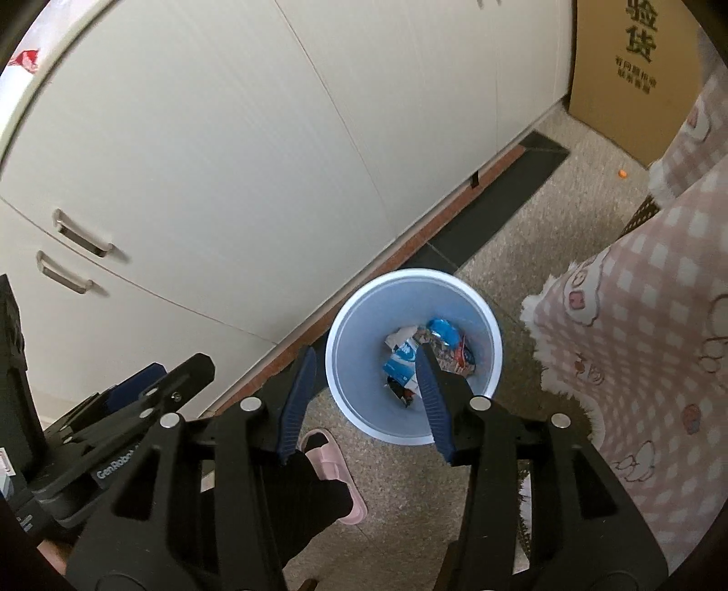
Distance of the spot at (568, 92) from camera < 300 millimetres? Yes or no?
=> no
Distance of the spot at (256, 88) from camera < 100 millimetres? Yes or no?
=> no
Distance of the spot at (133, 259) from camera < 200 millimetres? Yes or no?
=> no
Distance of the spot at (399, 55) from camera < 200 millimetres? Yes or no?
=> no
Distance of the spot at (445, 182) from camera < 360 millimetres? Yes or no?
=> no
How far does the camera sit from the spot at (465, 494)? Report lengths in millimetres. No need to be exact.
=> It's 451 millimetres away.
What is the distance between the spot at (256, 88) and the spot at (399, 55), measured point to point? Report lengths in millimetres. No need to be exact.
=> I'd say 213 millimetres.
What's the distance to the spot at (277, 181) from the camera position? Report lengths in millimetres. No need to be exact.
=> It's 361 millimetres away.
